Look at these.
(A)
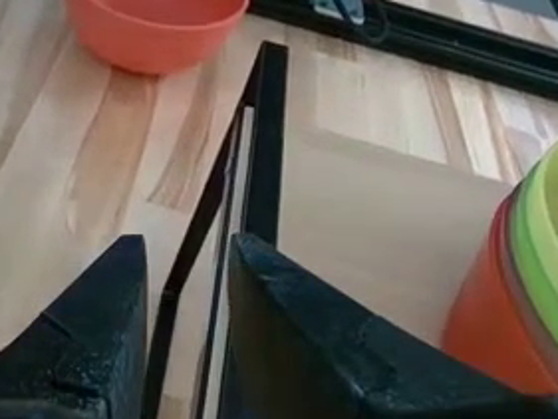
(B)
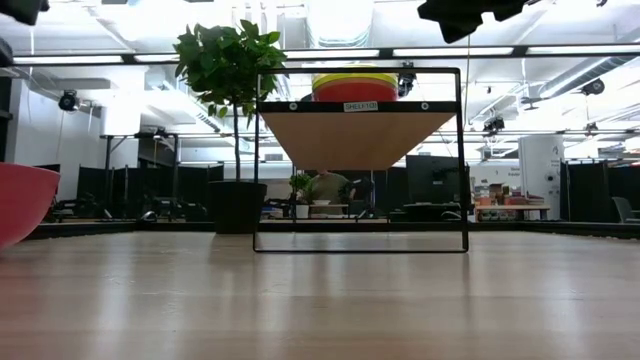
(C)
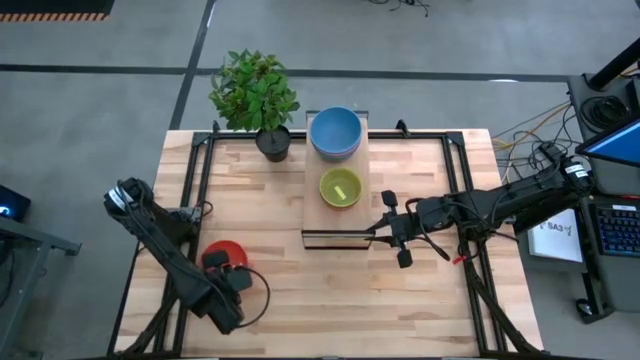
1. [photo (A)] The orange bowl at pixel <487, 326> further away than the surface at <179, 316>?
No
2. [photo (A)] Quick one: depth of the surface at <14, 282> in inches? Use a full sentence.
The surface at <14, 282> is at a depth of 13.8 inches.
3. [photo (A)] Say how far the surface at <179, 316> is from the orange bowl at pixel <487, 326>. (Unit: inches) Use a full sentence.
Taking depth into account, the surface at <179, 316> and the orange bowl at pixel <487, 326> are 8.3 inches apart.
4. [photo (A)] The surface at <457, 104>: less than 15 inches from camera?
No
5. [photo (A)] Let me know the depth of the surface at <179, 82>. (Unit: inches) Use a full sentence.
Measured from the camera, the surface at <179, 82> is 20.7 inches away.
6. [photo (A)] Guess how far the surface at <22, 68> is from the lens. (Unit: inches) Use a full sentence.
From the lens, the surface at <22, 68> is about 18.5 inches away.
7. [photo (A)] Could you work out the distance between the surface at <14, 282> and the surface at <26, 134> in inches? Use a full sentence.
Measured in 3D, the distance from the surface at <14, 282> to the surface at <26, 134> is 4.9 inches.
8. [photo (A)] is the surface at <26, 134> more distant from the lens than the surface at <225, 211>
Yes
